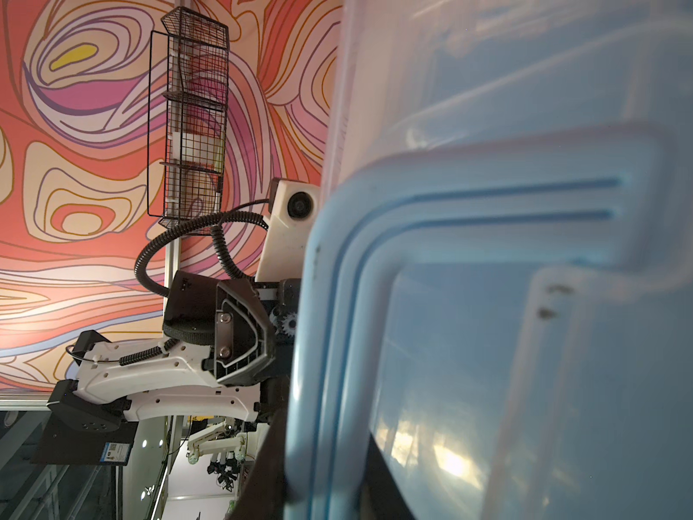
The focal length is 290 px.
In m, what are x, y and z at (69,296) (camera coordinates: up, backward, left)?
(-0.083, -0.646, 0.683)

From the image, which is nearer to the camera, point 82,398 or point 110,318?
point 82,398

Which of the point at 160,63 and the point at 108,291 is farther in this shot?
the point at 108,291

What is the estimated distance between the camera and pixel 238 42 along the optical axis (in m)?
0.630

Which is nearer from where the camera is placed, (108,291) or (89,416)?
(89,416)

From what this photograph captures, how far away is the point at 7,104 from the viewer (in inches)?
20.90

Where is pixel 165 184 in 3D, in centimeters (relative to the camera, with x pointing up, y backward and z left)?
(16.4, -63.3, 42.2)

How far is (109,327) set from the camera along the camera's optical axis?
68.9cm

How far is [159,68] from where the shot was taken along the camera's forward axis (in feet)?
1.951

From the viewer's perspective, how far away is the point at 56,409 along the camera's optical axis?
314 millimetres

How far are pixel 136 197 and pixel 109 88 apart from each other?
21.9 centimetres

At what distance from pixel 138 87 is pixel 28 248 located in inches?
17.16

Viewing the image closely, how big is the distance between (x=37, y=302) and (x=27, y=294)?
0.027m

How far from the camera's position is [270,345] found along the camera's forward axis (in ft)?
0.527

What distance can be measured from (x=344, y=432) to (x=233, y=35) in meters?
0.795

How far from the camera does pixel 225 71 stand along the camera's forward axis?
1.969 feet

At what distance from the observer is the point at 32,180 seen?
57.3 centimetres

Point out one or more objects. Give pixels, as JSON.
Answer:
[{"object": "blue handle", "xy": [348, 315]}]
